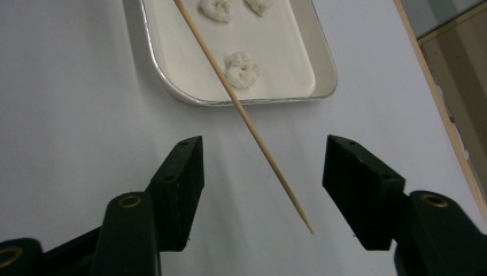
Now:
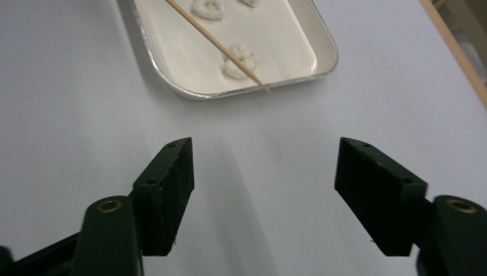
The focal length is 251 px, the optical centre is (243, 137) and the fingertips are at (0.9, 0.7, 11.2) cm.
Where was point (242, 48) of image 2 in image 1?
[247, 57]
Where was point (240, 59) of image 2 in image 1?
[243, 68]
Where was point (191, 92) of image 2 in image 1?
[189, 96]
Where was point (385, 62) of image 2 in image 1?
[376, 92]
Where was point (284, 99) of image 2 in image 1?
[281, 116]
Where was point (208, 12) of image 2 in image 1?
[216, 12]
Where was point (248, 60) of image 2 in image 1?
[251, 70]
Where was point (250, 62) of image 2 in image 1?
[253, 73]
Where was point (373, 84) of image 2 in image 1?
[364, 112]
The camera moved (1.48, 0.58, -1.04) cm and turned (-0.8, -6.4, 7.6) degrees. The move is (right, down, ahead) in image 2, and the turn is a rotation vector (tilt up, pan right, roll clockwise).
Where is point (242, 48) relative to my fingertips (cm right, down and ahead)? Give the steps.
Same point in image 1: (247, 57)
Lens distortion: small
Without the rotation = (247, 57) rotated by (0.8, 6.4, -7.6) degrees = (264, 51)
Parallax in x = 264 − 242 = 22 px
Pixels from centre = 264 − 243 = 21 px
Depth = (focal length × move right − pixels from centre × move ahead) / parallax = (251 × 1.48 − 21 × (-1.04)) / 22 = (371.48 − (-21.84)) / 22 = 393.32 / 22 = 17.9 cm
Right of the camera = (x − centre x) × depth / focal length = (242 − 243) × 17.9 / 251 = -0.1 cm
Down from the camera = (y − centre y) × depth / focal length = (48 − 137) × 17.9 / 251 = -6.3 cm
From the fingertips = (right, down, depth) − fingertips = (-0.1, -6.3, 17.9) − (0.9, 0.7, 11.2) = (-1.0, -7.0, 6.7) cm
Between the fingers? no
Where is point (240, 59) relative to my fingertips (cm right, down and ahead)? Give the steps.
Same point in image 1: (243, 68)
Lens distortion: small
Without the rotation = (243, 68) rotated by (0.8, 6.4, -7.6) degrees = (262, 63)
Parallax in x = 262 − 240 = 22 px
Pixels from centre = 262 − 243 = 19 px
Depth = (focal length × move right − pixels from centre × move ahead) / parallax = (251 × 1.48 − 19 × (-1.04)) / 22 = (371.48 − (-19.76)) / 22 = 391.24 / 22 = 17.8 cm
Right of the camera = (x − centre x) × depth / focal length = (240 − 243) × 17.8 / 251 = -0.2 cm
Down from the camera = (y − centre y) × depth / focal length = (59 − 137) × 17.8 / 251 = -5.5 cm
From the fingertips = (right, down, depth) − fingertips = (-0.2, -5.5, 17.8) − (0.9, 0.7, 11.2) = (-1.1, -6.2, 6.6) cm
Between the fingers? no
